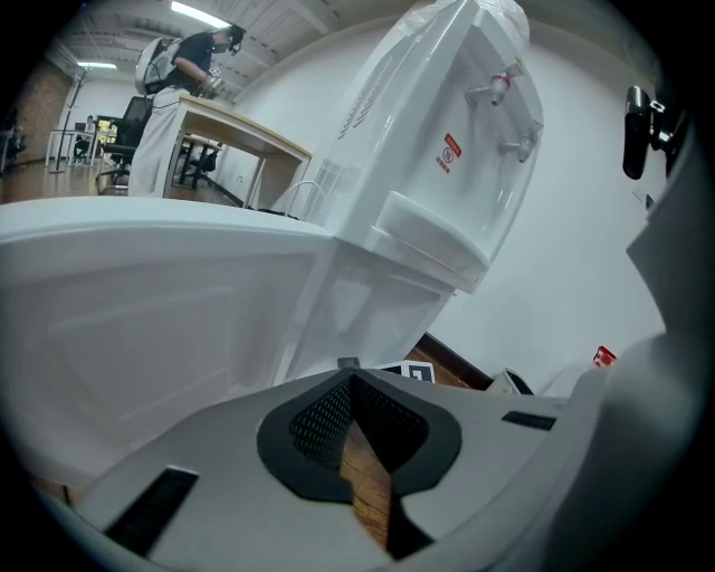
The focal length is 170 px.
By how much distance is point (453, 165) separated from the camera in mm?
159

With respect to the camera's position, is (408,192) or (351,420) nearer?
(351,420)

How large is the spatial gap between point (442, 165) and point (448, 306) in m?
0.710

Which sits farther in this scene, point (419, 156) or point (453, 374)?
point (453, 374)

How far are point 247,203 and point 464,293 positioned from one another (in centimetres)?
226.2

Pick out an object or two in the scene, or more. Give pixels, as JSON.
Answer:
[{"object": "open door", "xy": [146, 301]}, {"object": "distant desk", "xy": [248, 126]}]

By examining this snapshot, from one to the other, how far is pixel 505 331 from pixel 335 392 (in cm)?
89.3

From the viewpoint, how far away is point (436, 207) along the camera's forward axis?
0.591ft

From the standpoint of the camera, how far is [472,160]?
0.529 feet

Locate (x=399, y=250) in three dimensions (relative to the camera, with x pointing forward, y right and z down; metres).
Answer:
(0.180, 0.049, -0.037)

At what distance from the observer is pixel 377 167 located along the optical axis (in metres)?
0.128

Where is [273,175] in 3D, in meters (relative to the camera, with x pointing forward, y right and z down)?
(1.406, -0.814, -1.076)

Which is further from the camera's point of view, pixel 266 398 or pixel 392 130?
pixel 392 130

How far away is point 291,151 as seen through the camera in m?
0.967

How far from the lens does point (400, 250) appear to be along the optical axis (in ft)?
0.593

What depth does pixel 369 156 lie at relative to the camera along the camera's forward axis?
12.6 cm

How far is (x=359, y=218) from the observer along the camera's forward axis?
0.498 feet
